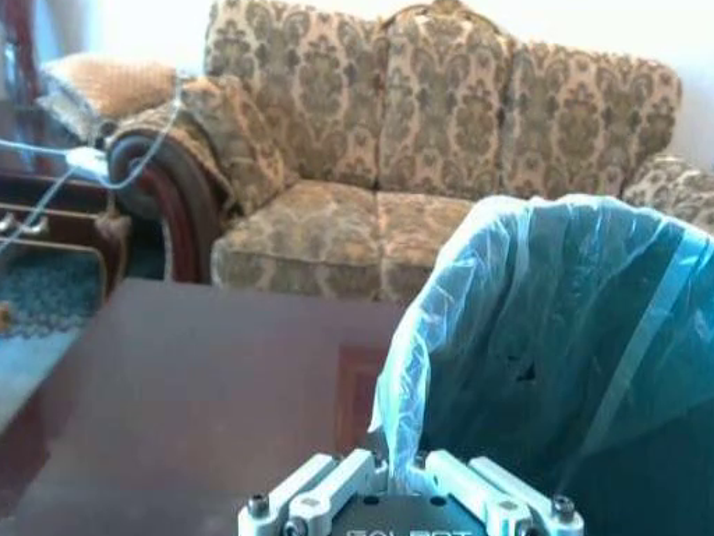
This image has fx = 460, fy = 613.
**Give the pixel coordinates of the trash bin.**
column 617, row 358

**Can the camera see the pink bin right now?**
No.

